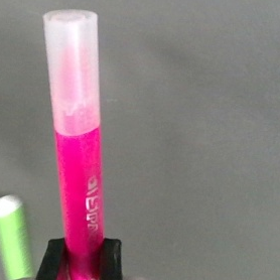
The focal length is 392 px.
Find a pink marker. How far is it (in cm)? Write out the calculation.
Location: (81, 178)
Endpoints: (57, 167), (102, 165)
Apparent size = √((102 − 57)² + (167 − 165)²) = 45 px
True size ≈ 1.5 cm
Distance from the camera = focal length × true size ÷ apparent size = 392 × 1.5 ÷ 45 = 13.1 cm
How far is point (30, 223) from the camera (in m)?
0.277
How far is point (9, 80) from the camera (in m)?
0.215
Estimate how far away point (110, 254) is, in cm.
14.5
